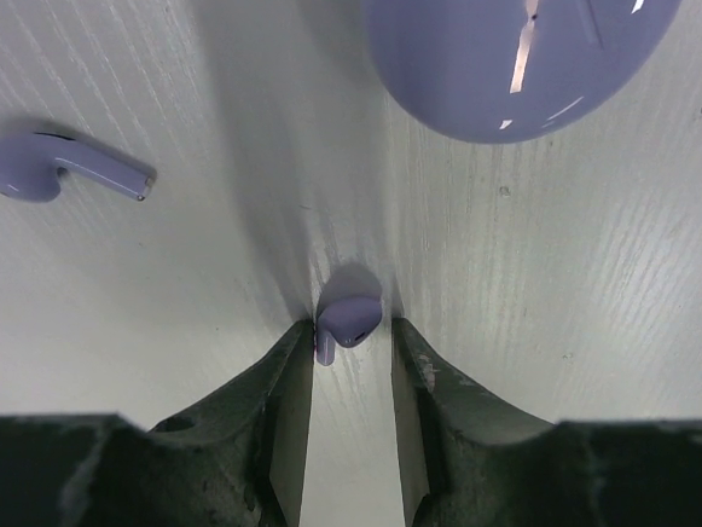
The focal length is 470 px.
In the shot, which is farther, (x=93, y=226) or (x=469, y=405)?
(x=93, y=226)

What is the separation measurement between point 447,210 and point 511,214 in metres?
0.017

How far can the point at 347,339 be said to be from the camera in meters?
0.141

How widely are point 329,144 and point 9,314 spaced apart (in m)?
0.111

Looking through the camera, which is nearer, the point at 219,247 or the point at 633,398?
the point at 219,247

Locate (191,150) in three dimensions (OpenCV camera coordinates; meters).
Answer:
(-0.035, -0.024, 0.102)

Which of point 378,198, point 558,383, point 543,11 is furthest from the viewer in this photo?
point 558,383

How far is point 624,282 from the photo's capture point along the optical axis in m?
0.136

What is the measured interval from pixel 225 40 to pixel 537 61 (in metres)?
0.055

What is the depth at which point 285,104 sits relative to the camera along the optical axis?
9.5 centimetres

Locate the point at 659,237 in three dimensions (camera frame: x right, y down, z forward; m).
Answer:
(0.083, -0.007, 0.124)

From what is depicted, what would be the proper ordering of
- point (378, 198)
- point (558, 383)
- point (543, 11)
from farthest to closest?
point (558, 383)
point (378, 198)
point (543, 11)

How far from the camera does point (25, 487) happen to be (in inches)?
1.24

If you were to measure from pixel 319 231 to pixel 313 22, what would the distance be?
50 mm

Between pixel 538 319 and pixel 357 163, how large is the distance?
0.082 metres

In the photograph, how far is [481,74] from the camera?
7.4 centimetres

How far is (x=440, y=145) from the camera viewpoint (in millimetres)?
103

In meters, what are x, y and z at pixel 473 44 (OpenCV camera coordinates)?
(0.018, -0.033, 0.071)

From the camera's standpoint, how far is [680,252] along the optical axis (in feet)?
0.420

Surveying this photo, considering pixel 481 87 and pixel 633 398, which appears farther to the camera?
pixel 633 398

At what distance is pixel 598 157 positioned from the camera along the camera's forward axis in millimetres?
106

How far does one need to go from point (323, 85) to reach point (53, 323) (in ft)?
0.365

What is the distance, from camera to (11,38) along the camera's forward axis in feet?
0.280
